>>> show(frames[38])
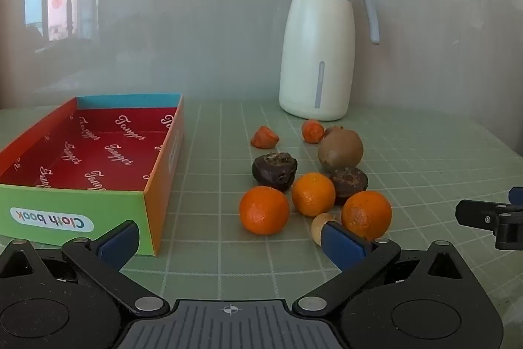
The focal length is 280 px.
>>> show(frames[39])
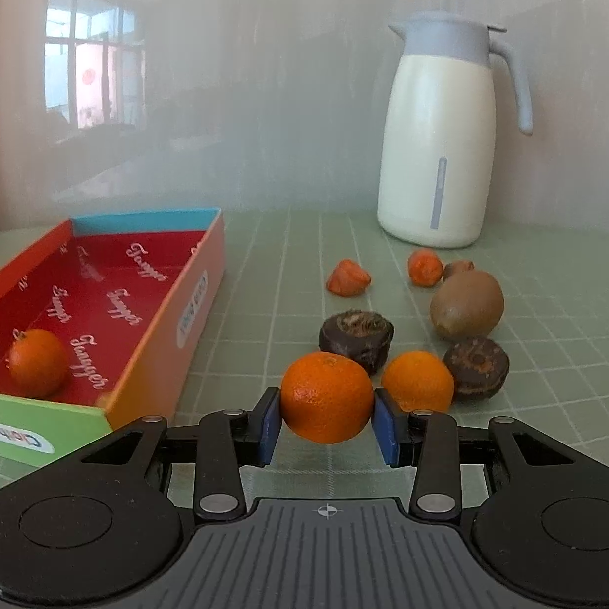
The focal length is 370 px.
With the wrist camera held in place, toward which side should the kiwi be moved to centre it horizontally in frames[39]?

left

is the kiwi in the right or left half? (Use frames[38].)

right

